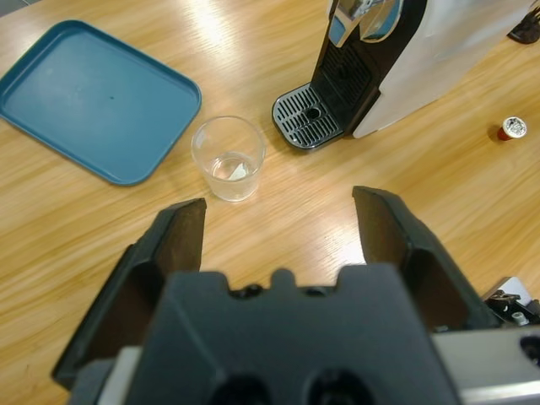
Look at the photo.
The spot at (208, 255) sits 0.304 m from the camera.
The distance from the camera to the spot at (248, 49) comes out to 0.369 m.
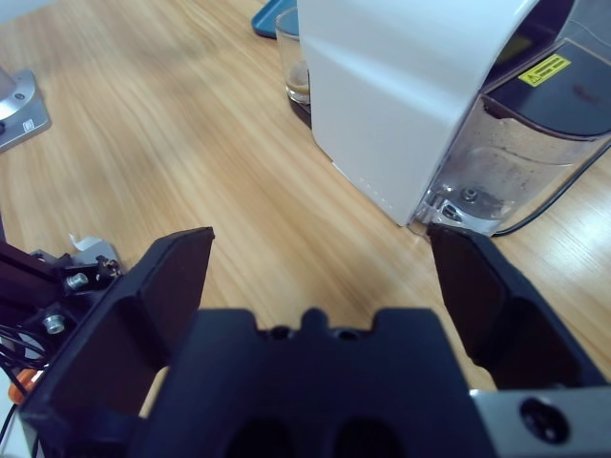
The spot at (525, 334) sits 0.073 m from the camera.
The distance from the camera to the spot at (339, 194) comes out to 0.341 m.
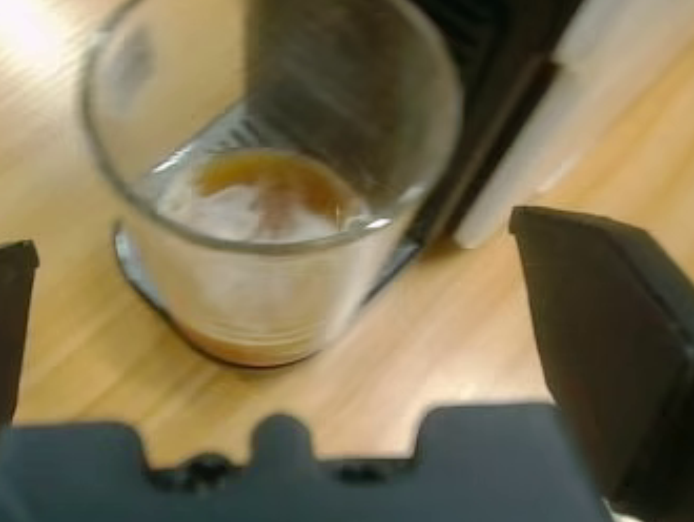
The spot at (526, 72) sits 0.138 m from the camera.
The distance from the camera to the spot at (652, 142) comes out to 0.271 m.
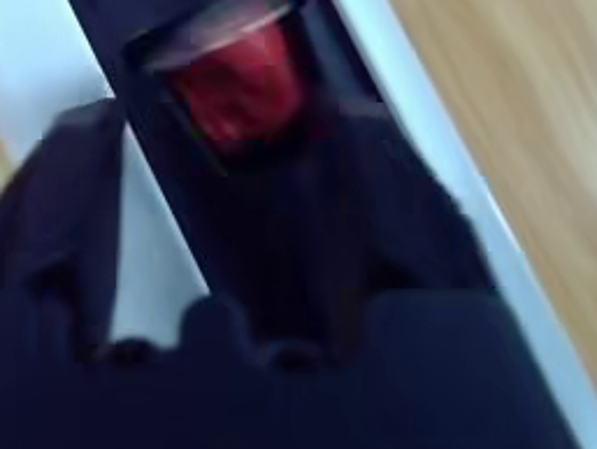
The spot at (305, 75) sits 0.127 m from the camera.
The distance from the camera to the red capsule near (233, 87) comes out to 0.121 m.
